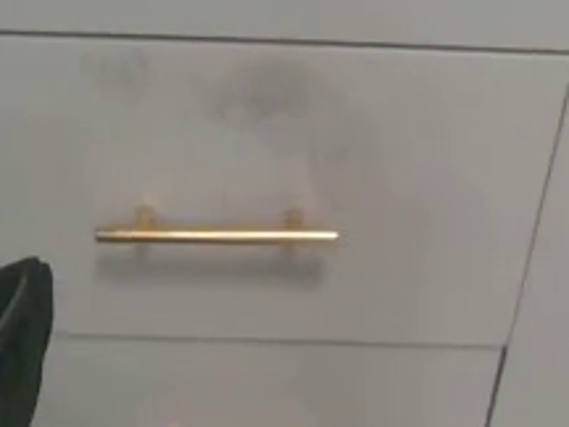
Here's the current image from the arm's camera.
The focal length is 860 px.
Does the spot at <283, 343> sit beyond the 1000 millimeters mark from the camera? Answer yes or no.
no

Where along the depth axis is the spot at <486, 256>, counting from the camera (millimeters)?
~539 millimeters

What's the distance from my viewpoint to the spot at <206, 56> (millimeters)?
~473 millimeters

